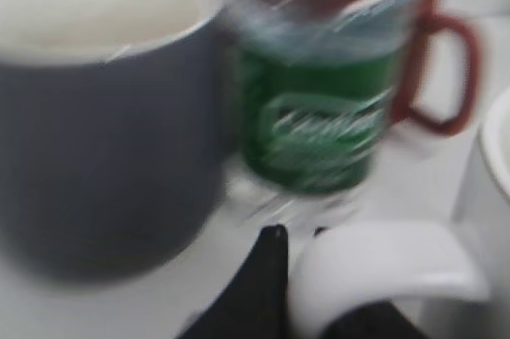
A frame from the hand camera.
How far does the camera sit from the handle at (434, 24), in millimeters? 214mm.
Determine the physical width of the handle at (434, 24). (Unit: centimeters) 3.3cm.
